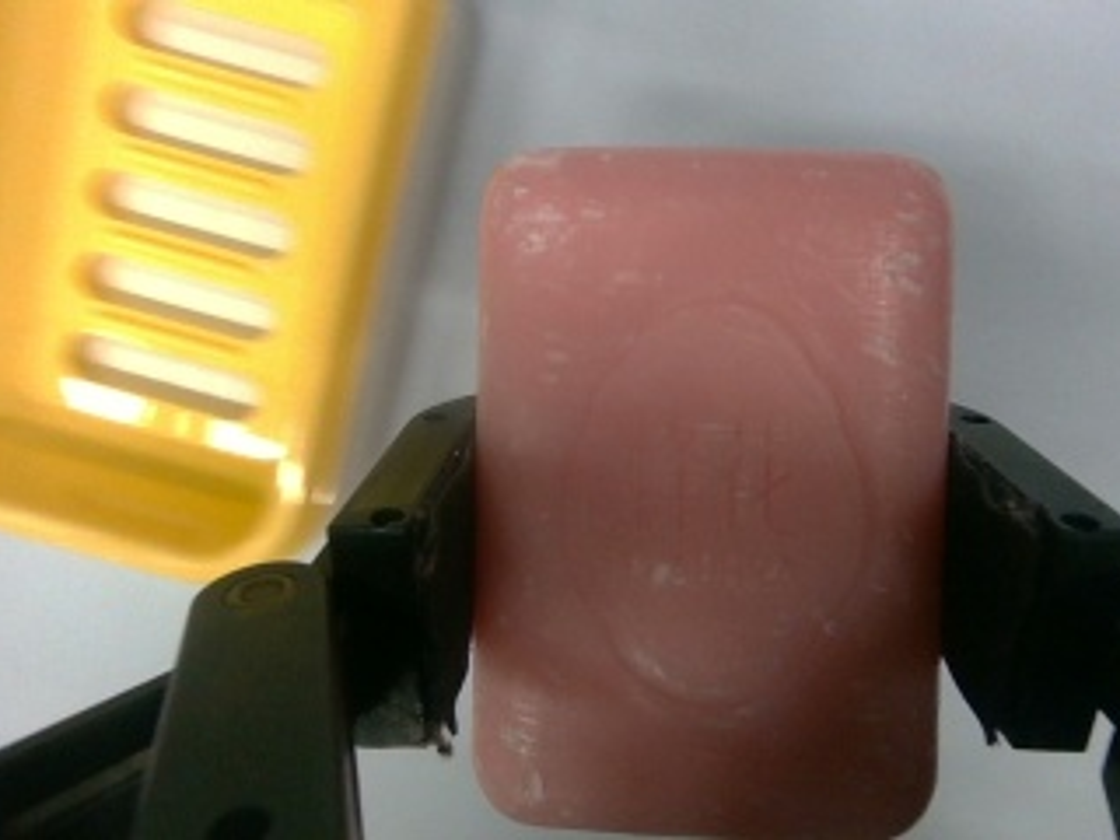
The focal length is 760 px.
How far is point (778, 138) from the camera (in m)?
0.157
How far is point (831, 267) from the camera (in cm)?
6.9
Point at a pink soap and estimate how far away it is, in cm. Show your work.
Position in the image: (712, 477)
Edge pixels: (479, 489), (944, 498)
Size in the image = √((944 − 479)² + (498 − 489)²) = 465 px
Real size ≈ 4.7 cm
Depth = focal length × real size ÷ size in the image = 760 × 4.7 ÷ 465 = 7.7 cm
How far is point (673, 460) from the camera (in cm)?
7.1
